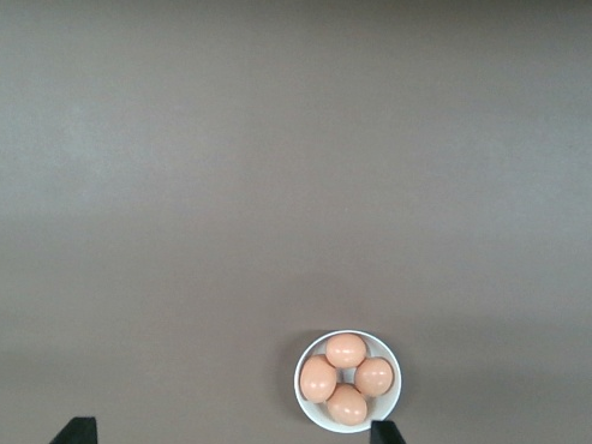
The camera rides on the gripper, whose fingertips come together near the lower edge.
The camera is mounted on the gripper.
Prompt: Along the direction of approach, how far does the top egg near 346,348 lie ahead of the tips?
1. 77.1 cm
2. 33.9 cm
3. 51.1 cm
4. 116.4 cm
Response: 2. 33.9 cm

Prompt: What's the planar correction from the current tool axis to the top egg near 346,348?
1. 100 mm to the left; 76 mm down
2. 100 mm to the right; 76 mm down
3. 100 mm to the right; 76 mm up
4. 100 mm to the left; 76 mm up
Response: 2. 100 mm to the right; 76 mm down

